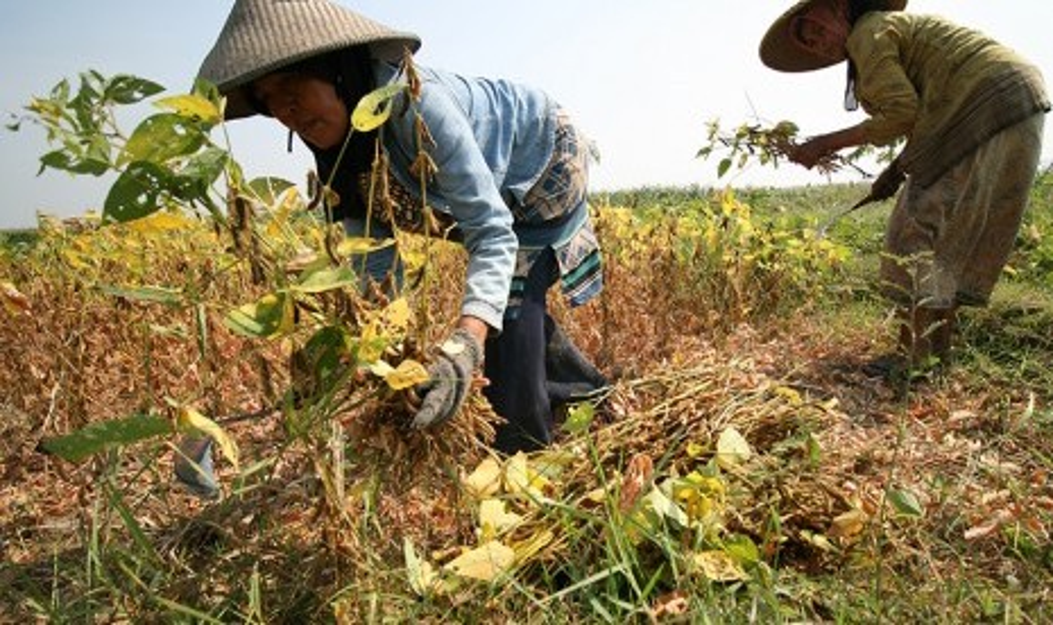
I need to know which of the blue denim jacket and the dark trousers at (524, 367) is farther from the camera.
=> the dark trousers
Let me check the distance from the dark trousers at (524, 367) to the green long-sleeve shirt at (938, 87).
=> 5.4 feet
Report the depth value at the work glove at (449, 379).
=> 7.1 feet
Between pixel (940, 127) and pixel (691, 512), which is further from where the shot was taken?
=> pixel (940, 127)
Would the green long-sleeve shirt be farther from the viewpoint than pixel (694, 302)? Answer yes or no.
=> no
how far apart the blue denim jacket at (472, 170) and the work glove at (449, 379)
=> 1.8 feet
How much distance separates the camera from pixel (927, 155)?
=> 12.1 feet
